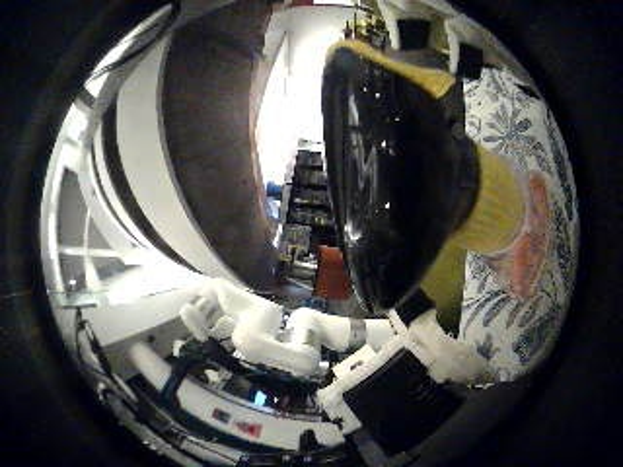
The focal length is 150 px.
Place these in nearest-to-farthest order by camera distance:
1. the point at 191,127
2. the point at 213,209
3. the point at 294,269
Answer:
the point at 191,127
the point at 213,209
the point at 294,269

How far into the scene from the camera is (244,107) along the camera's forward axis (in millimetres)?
1780

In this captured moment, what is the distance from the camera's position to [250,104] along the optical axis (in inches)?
73.06

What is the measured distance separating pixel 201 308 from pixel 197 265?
314.2 cm

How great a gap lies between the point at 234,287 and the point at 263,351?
0.666ft

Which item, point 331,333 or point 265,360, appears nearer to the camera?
point 265,360

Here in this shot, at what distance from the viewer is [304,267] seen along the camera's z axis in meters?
5.219

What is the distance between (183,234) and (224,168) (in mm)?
1137

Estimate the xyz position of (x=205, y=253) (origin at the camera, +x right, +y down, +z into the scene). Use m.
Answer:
(-1.655, 0.379, 2.037)

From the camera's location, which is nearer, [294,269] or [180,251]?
[180,251]

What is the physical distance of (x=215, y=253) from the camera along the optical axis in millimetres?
2048

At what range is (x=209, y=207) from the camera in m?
1.764

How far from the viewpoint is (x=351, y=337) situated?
0.312 m

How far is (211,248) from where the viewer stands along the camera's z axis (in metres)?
1.943

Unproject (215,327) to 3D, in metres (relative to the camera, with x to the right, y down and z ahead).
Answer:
(-0.265, 0.275, 0.320)

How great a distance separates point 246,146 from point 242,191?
2.592 ft

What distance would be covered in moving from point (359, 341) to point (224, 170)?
7.833 ft

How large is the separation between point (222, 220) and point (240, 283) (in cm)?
159.1

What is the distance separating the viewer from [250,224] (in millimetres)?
2980

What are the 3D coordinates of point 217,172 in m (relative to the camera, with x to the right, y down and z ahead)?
(-1.268, -0.798, 1.745)

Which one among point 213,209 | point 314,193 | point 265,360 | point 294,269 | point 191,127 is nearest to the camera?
point 265,360

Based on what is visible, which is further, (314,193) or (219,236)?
(314,193)

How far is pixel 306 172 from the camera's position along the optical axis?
12.374 ft
